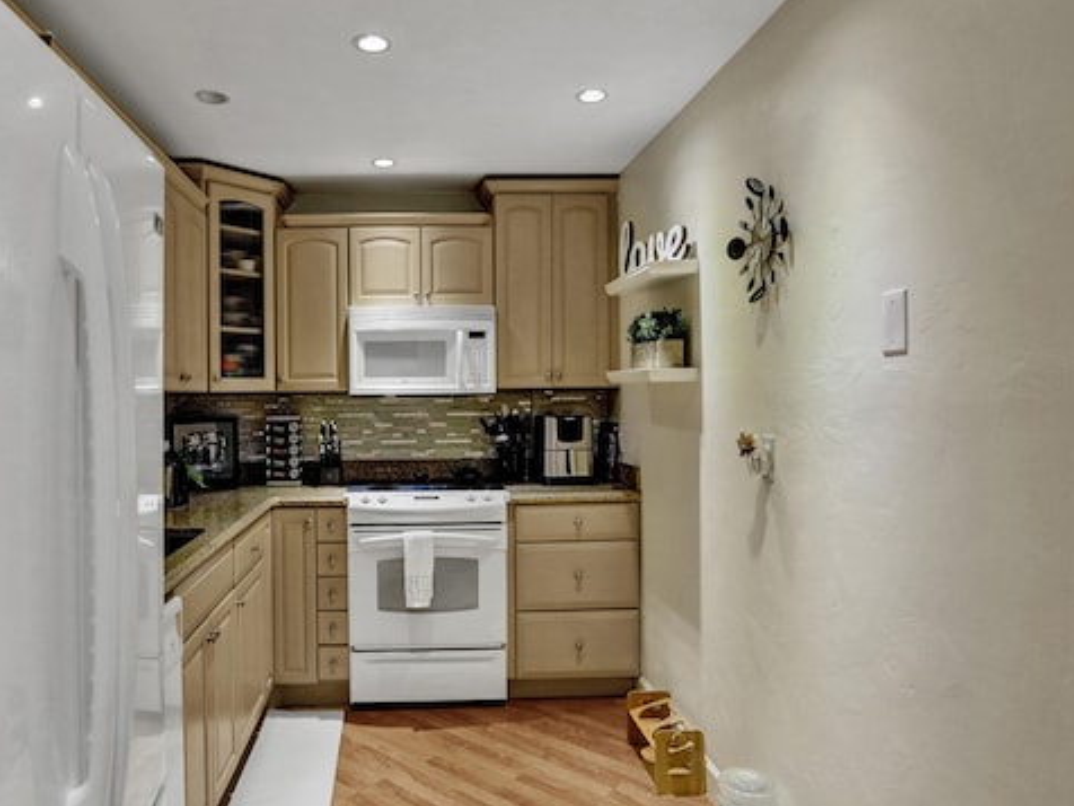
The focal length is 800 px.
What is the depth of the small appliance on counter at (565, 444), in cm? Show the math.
Endpoints: (565, 415), (565, 482)
Real size: about 32.0 cm
Apparent size = 482 - 415 = 67 px
Distance from the camera = focal length * real size / apparent size = 800 * 32.0 / 67 = 382.1 cm
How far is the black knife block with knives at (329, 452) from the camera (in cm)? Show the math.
Endpoints: (328, 419), (332, 484)
Real size: about 33.4 cm
Apparent size = sqrt((332 - 328)^2 + (484 - 419)^2) = 65 px
Distance from the camera = focal length * real size / apparent size = 800 * 33.4 / 65 = 411.1 cm
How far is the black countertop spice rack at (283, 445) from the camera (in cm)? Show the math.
Endpoints: (282, 414), (283, 484)
Real size: about 34.9 cm
Apparent size = sqrt((283 - 282)^2 + (484 - 414)^2) = 70 px
Distance from the camera = focal length * real size / apparent size = 800 * 34.9 / 70 = 398.9 cm
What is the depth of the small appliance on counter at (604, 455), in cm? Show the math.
Endpoints: (607, 419), (606, 483)
Real size: about 31.6 cm
Apparent size = sqrt((607 - 606)^2 + (483 - 419)^2) = 64 px
Distance from the camera = focal length * real size / apparent size = 800 * 31.6 / 64 = 395.0 cm
